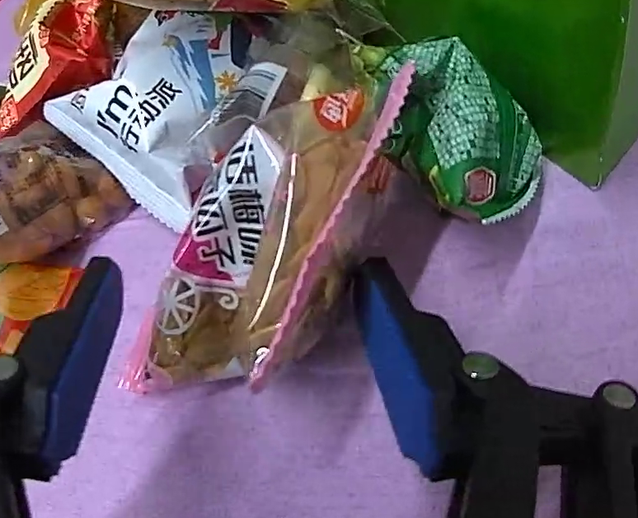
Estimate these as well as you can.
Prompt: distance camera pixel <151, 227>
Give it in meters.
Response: 0.175 m

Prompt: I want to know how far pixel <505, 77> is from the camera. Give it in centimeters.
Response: 13.3 cm

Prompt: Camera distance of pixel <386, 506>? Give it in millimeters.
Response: 112 mm

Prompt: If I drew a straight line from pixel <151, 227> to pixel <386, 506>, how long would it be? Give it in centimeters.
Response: 12.3 cm

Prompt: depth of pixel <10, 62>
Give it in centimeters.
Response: 29.4 cm

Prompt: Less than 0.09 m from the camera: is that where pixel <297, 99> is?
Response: No

